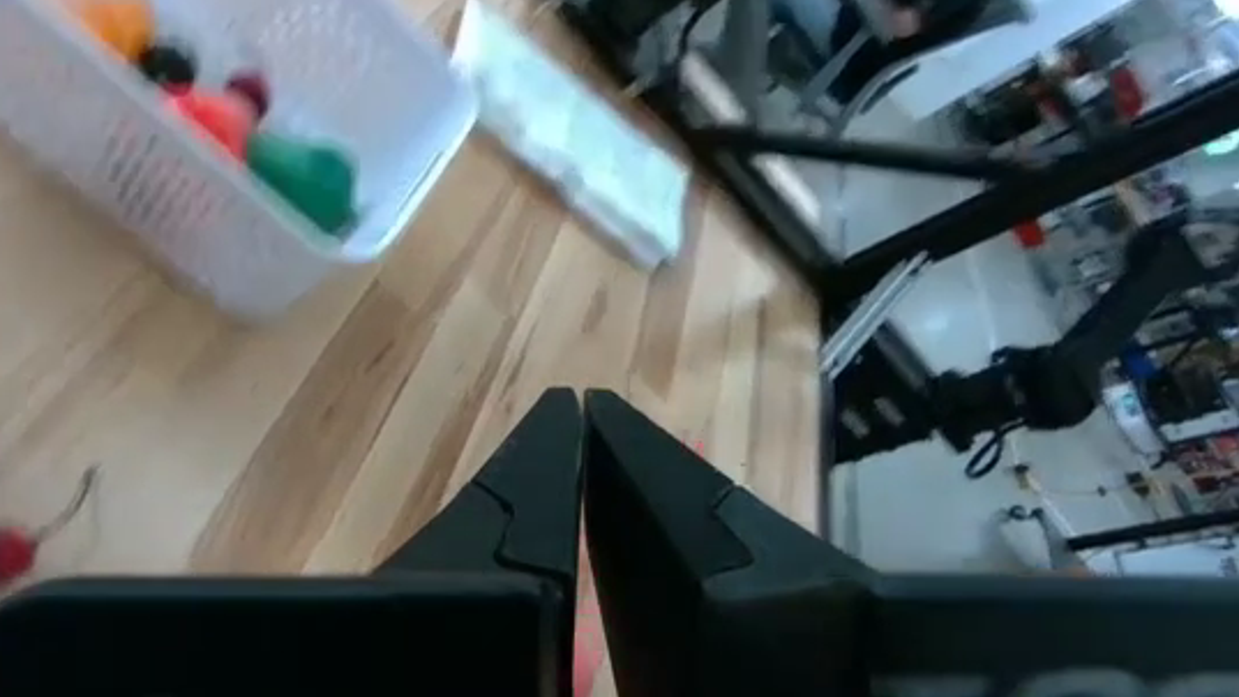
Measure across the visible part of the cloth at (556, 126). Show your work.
Physical size ≈ 23.1 cm
Edge pixels: (457, 43), (681, 232)
Apparent size = √((681 − 457)² + (232 − 43)²) = 293 px
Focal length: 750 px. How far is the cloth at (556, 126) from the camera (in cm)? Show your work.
Distance = focal length × physical size ÷ apparent size = 750 × 23.1 ÷ 293 = 59.1 cm
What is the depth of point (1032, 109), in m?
4.996
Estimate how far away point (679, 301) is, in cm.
59.2
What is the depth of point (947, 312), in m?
3.935
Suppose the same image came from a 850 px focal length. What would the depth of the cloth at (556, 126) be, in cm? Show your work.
Distance = focal length × physical size ÷ apparent size = 850 × 23.1 ÷ 293 = 67.0 cm
